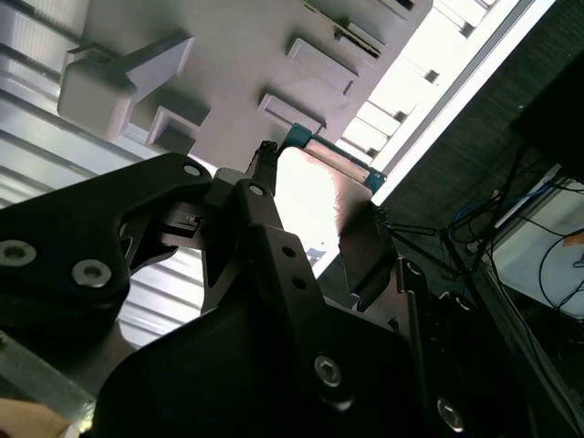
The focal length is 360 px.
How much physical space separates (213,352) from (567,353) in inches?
85.38

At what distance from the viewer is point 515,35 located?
0.904ft

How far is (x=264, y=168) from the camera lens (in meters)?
0.126

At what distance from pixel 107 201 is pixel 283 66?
23.8cm

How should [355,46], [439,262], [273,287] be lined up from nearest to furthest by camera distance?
1. [273,287]
2. [355,46]
3. [439,262]

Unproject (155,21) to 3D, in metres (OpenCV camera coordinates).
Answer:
(-0.102, -0.148, 0.271)

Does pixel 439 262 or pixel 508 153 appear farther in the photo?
pixel 508 153

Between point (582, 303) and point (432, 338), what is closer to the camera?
point (432, 338)

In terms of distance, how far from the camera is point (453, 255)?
1.168 meters

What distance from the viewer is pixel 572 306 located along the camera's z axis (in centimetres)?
143.6

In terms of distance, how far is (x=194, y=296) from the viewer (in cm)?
44.5

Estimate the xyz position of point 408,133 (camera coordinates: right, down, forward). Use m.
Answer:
(0.105, -0.075, 0.322)

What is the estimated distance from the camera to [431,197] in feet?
4.355

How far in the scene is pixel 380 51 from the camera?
0.257m

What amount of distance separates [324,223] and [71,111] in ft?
0.423

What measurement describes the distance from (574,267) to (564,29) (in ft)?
2.729

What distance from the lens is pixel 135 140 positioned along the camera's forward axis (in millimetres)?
333

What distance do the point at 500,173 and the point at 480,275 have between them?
402mm

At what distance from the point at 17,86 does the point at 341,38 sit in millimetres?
275

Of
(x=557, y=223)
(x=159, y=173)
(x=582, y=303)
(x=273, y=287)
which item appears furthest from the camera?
(x=582, y=303)

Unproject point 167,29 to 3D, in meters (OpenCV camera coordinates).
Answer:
(-0.094, -0.143, 0.274)

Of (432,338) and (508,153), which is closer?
(432,338)

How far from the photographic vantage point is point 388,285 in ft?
0.378
